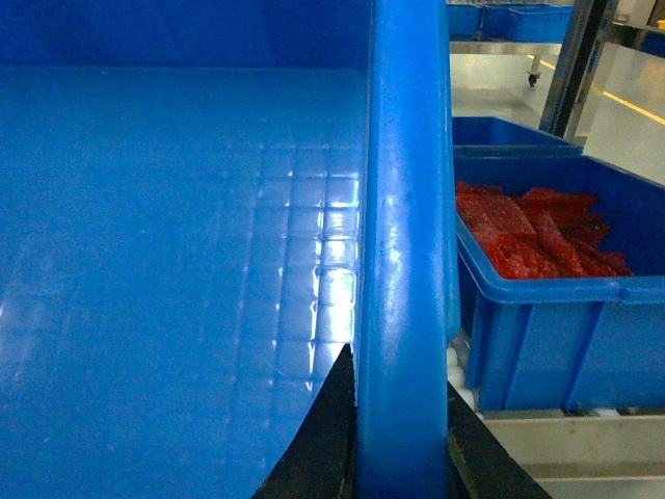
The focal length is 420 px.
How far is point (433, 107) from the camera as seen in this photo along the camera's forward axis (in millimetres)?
93

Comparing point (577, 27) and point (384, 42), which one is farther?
point (577, 27)

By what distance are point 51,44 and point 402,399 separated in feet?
1.20

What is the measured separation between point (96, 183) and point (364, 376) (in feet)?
0.88

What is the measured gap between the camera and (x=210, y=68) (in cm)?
29.2

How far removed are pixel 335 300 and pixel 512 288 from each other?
187mm

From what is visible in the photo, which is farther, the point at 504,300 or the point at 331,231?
the point at 504,300

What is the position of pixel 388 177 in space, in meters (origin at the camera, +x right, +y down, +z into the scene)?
(0.010, -0.017, 0.089)

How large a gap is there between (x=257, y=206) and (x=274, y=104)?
78mm

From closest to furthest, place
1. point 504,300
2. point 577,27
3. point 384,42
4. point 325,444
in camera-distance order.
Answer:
point 325,444 < point 384,42 < point 504,300 < point 577,27

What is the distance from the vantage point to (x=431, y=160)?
9.0 centimetres

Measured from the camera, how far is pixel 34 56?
306mm

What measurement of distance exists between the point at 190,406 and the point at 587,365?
1.239ft

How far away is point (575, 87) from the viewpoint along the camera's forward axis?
915 millimetres

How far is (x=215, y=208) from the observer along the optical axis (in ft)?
0.84

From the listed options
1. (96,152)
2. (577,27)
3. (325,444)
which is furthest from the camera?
(577,27)

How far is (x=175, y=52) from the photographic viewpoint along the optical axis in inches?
11.45

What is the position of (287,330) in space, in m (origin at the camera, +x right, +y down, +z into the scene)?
(-0.030, 0.041, 0.237)

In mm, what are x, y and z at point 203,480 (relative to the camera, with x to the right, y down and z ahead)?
(-71, 115, 212)

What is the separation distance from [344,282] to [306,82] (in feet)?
0.48

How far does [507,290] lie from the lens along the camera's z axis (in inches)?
14.20

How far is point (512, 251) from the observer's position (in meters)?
0.64

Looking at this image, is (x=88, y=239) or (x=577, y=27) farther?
(x=577, y=27)
